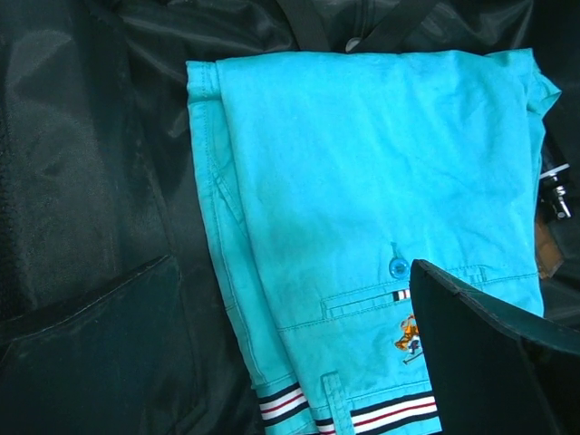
Which of the spot at [73, 246] or the teal shorts located at [361, 181] is the shorter distance from the camera?
spot at [73, 246]

How far is the teal shorts located at [361, 181] located from the spot at [113, 359] in mm? Digits only.
222

Tell me the distance from the camera to the spot at [312, 321]. (Unit: mm) Digits only.
272

Distance of the spot at [113, 359] from the lens in mm? Digits only.
102

Give me the range from the camera to the spot at [394, 174]. (Unit: mm) Digits only.
297

Estimate the distance between the camera and the spot at [577, 351]. (Unit: mm) Digits only.
61

